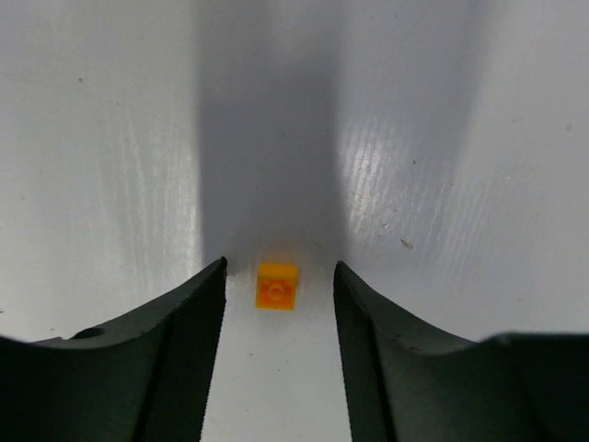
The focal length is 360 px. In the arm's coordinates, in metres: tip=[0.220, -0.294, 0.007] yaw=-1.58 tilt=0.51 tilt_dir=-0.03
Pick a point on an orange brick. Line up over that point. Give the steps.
Orange brick: pixel (277, 284)
Where the gripper would land: (278, 266)
Error right in the picture ~ 0.000 m
Error up in the picture ~ -0.006 m
Picture right, in the arm's axes = (cos(yaw), sin(yaw)) = (cos(-1.58), sin(-1.58)) = (-0.009, -1.000)
Picture up, in the arm's axes = (-sin(yaw), cos(yaw)) = (1.000, -0.009)
Move = error right * picture right + error up * picture up = 0.000 * (-0.009, -1.000) + (-0.006) * (1.000, -0.009) = (-0.006, 0.000) m
New position = tip + move = (0.220, -0.294) + (-0.006, 0.000) = (0.214, -0.294) m
Distance to move = sqrt((-0.006)**2 + 0.000**2) = 0.006 m
Already lined up (within 0.02 m)? 0.006 < 0.02, so yes
